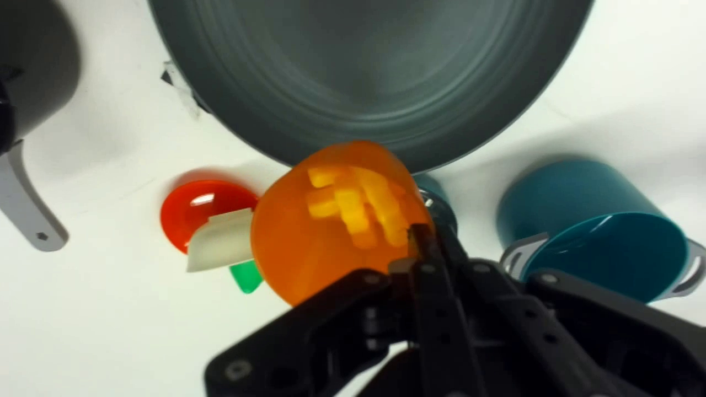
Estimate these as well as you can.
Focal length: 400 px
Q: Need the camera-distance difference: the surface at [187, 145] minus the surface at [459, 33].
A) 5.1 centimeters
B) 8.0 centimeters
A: A
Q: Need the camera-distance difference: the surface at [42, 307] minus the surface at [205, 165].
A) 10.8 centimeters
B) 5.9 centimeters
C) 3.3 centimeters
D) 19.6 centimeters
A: A
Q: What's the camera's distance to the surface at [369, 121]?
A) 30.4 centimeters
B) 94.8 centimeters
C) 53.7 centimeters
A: A
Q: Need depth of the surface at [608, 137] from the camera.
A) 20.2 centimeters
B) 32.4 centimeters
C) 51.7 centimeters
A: B
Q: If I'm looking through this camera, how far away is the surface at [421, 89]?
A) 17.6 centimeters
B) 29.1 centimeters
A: B
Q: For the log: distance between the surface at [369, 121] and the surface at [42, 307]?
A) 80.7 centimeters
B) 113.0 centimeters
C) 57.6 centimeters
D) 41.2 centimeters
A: D
